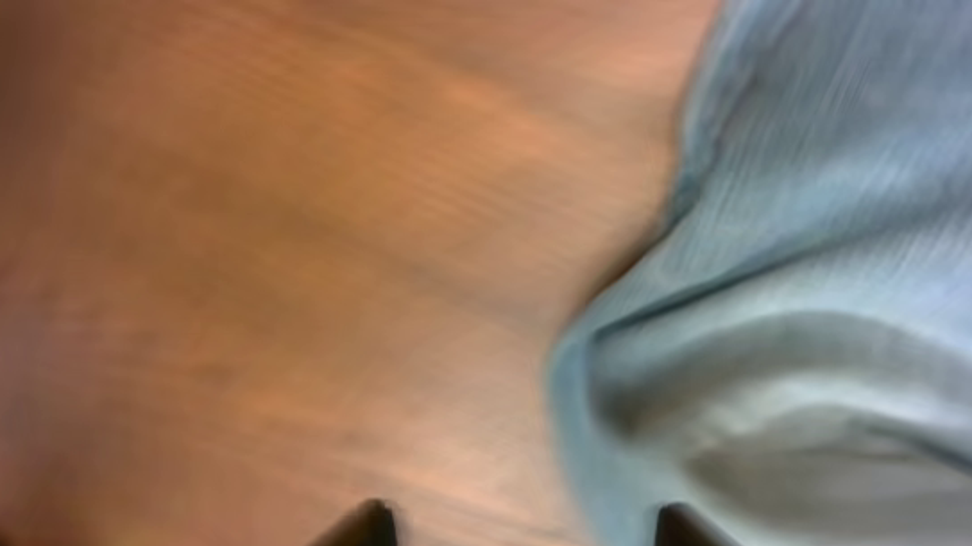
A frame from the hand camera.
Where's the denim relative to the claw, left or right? Right.
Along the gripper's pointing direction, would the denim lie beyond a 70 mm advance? Yes.
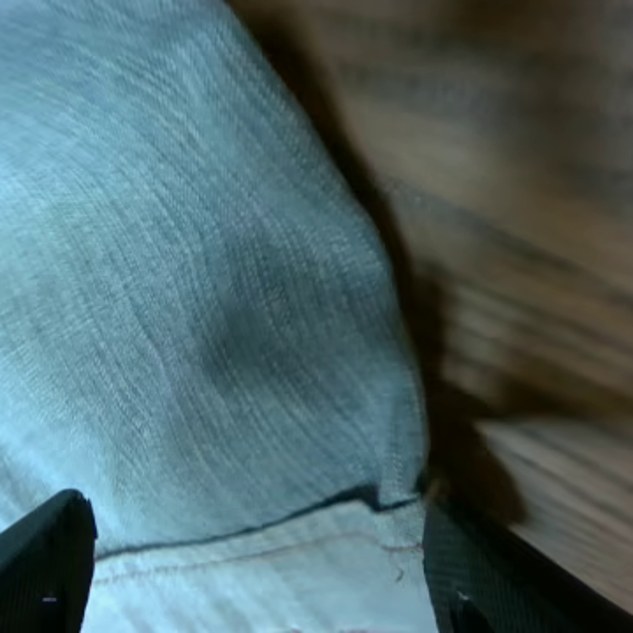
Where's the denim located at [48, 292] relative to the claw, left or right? Left.
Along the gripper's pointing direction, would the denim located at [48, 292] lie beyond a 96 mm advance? No.
